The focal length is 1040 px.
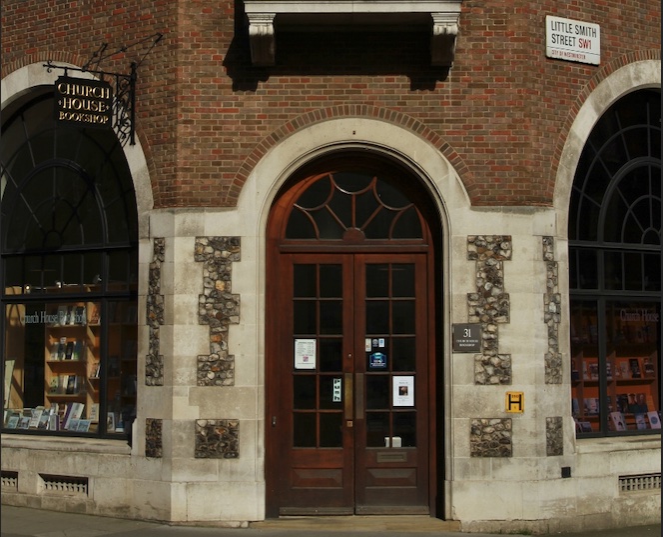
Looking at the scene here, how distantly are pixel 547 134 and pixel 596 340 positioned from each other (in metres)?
2.78

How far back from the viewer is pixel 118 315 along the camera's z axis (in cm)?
1326

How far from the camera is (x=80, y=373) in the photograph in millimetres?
13625

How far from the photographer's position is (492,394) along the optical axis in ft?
38.9

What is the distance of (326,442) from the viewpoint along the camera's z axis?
1223 centimetres

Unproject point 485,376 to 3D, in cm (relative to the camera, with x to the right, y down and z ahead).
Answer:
(176, 123, 1189)

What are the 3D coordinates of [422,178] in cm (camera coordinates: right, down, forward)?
(107, -105, 1221)

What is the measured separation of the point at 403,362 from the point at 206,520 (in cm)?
292

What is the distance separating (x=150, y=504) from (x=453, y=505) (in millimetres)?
3485

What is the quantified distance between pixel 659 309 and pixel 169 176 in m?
6.73

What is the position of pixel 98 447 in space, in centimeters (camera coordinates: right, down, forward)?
(-283, 217, 1263)

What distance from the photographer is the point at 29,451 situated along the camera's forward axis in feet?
43.5

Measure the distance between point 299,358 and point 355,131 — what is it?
2754 millimetres

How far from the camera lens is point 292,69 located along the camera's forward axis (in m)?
12.2

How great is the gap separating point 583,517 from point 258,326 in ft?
14.4

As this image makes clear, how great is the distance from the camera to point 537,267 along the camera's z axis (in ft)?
39.7

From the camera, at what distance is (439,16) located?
38.1 feet

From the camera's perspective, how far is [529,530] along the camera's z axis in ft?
38.4
